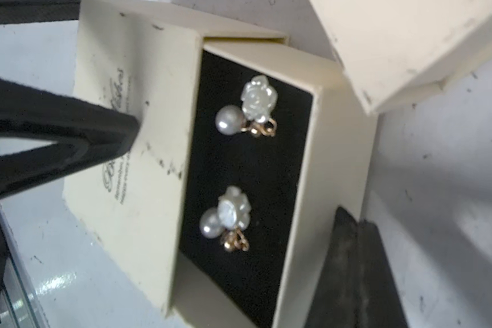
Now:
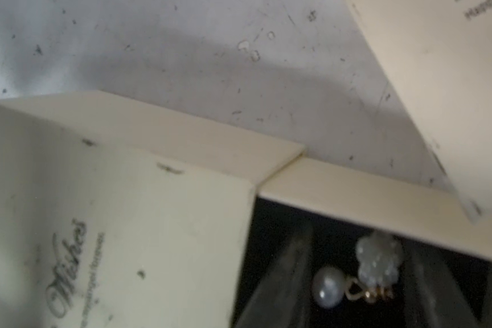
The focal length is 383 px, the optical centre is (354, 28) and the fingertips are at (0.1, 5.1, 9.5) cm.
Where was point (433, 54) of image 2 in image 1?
out of view
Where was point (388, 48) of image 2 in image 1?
out of view
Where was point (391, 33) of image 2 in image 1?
out of view
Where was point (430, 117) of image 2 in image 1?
[330, 13]
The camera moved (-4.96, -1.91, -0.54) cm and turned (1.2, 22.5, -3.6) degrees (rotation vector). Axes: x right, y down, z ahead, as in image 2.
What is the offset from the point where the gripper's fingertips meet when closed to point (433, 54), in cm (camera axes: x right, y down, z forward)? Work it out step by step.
Match in image 1: out of view, so can't triangulate
Depth by eye ≈ 7.7 cm
Right of the camera = (x − centre x) × depth ÷ focal length = (433 − 354) × 7.7 ÷ 383 = 1.6 cm
Down from the camera = (y − centre y) × depth ÷ focal length = (54 − 28) × 7.7 ÷ 383 = 0.5 cm
Offset = (right, down, depth) − fingertips = (1.6, 0.5, 7.7) − (0.1, 5.1, 9.5) = (1.5, -4.6, -1.8) cm
Is that point where the fingertips would close? no
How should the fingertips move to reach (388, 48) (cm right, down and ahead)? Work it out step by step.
Match in image 1: out of view, so can't triangulate
Depth by eye ≈ 7.9 cm
Right of the camera = (x − centre x) × depth ÷ focal length = (388 − 354) × 7.9 ÷ 383 = 0.7 cm
Down from the camera = (y − centre y) × depth ÷ focal length = (48 − 28) × 7.9 ÷ 383 = 0.4 cm
Offset = (right, down, depth) − fingertips = (0.7, 0.4, 7.9) − (0.1, 5.1, 9.5) = (0.6, -4.7, -1.6) cm
Is that point where the fingertips would close? no
